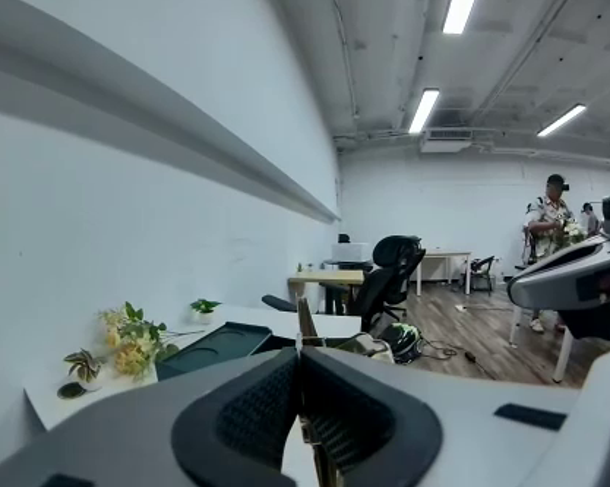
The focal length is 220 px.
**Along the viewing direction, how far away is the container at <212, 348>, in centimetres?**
approx. 43 cm

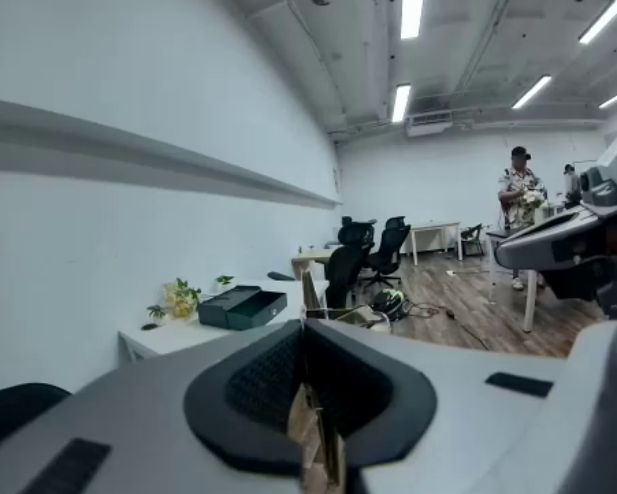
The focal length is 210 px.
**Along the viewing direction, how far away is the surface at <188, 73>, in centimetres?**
approx. 71 cm

